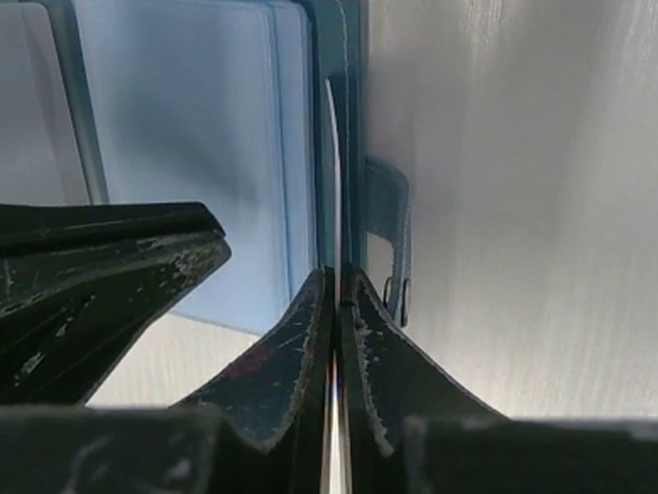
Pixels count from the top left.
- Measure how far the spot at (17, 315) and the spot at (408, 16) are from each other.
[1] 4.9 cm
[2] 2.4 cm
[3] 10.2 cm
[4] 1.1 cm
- 3
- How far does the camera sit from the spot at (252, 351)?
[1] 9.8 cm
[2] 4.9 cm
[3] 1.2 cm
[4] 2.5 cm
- 1
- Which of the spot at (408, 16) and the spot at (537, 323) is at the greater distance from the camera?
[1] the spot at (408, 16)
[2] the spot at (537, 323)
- 2
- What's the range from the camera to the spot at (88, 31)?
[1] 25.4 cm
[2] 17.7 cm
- 2
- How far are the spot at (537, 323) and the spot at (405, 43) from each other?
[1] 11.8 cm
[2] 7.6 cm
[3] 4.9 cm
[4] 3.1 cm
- 2
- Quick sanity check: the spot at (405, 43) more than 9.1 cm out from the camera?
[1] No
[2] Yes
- 2
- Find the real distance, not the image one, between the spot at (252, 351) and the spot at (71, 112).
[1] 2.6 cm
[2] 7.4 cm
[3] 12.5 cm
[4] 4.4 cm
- 3
